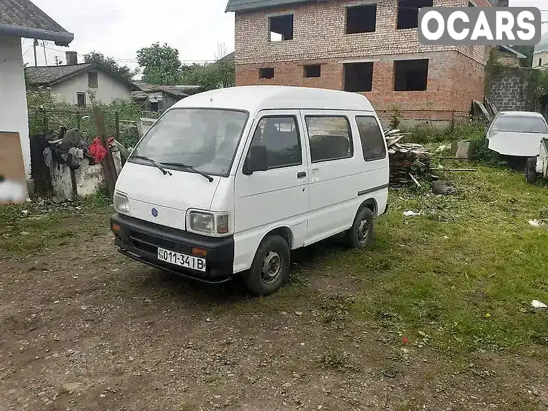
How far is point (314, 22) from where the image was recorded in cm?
2041

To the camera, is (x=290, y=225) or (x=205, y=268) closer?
(x=205, y=268)

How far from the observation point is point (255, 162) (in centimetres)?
422

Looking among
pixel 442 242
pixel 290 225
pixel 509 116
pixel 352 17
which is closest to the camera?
pixel 290 225

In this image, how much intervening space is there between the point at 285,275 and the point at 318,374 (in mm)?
1621

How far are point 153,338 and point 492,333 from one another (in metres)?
3.00

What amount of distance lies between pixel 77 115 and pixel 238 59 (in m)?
14.6

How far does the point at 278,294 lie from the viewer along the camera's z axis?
4.75 metres

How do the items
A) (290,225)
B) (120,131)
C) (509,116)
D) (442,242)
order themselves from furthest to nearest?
(509,116)
(120,131)
(442,242)
(290,225)

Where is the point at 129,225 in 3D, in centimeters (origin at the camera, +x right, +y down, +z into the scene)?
(-143, 20, 446)

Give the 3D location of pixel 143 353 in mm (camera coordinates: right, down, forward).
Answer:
(-1039, 1175, 3588)

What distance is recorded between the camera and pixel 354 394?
10.5 feet

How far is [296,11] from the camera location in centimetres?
2070

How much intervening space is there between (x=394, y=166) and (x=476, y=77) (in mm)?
13276

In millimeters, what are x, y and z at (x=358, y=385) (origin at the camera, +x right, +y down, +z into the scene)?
(619, 1315, 3297)

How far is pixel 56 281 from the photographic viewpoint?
496 cm

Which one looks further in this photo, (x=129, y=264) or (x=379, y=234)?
(x=379, y=234)

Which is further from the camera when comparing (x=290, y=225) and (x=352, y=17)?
(x=352, y=17)

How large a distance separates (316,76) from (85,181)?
50.4 feet

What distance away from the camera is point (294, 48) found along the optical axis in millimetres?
21031

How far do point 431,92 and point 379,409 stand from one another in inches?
694

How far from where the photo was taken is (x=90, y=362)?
345 centimetres

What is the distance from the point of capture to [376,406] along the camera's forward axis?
3072 millimetres
